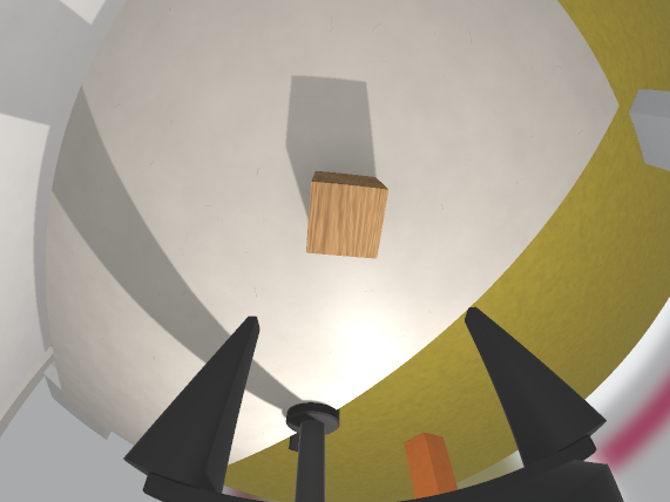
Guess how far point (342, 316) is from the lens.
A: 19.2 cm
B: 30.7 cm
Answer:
B
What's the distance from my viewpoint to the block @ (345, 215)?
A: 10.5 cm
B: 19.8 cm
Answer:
B
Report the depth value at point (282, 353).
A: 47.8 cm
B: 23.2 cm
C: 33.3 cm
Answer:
C
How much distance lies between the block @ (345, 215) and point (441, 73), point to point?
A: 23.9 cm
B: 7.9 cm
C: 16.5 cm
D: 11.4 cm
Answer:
C
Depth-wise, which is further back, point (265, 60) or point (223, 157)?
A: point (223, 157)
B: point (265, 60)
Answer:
A
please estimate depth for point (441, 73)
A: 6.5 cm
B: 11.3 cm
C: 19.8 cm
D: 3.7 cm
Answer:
C
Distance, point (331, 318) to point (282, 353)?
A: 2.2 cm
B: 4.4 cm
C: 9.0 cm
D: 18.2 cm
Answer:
C
